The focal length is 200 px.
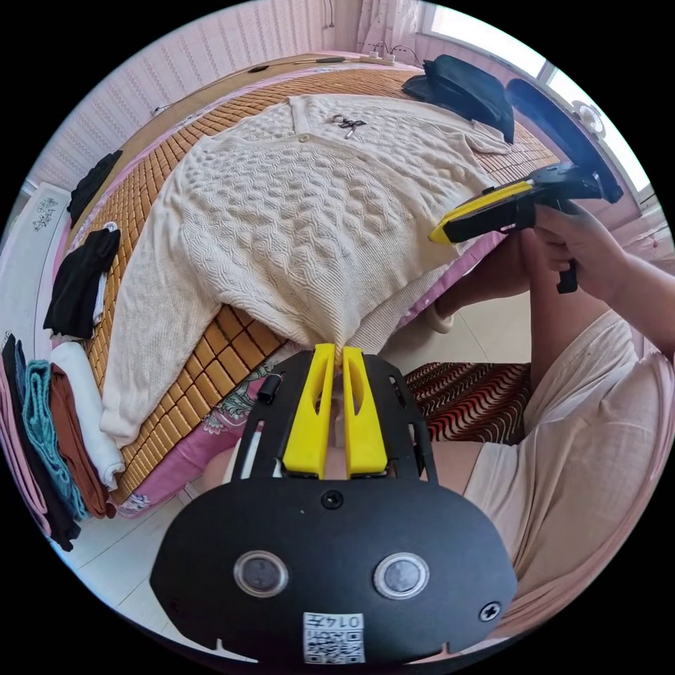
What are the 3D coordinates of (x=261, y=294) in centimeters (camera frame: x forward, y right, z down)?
(19.0, -7.9, -5.2)

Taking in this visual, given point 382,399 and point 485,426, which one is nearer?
point 382,399

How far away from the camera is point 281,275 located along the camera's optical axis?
19.0 centimetres

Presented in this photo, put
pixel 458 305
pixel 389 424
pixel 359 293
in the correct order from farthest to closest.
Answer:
pixel 458 305, pixel 359 293, pixel 389 424

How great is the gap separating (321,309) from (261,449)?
0.140 metres

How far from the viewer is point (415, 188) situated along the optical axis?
0.208 metres

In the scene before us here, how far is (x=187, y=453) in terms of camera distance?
21.0 centimetres

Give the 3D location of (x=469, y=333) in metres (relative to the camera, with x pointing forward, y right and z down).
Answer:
(0.769, 0.575, -0.051)

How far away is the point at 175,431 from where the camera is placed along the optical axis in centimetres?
20.5

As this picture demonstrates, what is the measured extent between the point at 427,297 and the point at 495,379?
0.832 ft

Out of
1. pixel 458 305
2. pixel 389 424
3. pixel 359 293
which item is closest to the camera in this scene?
pixel 389 424

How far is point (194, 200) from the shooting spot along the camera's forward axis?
20.9cm

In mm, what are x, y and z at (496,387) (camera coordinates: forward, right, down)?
(309, 303, 81)

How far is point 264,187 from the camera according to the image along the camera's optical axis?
0.210 metres

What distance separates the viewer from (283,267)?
19.1cm

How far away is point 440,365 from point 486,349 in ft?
1.259

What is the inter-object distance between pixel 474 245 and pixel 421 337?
54.3 cm

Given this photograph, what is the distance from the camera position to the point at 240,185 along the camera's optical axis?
8.32 inches

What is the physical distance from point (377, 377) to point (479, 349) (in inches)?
35.91

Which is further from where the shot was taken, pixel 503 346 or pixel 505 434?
pixel 503 346

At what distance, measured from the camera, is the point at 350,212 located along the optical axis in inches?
8.10

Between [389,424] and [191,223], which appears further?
[191,223]

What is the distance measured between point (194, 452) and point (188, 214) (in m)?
0.351
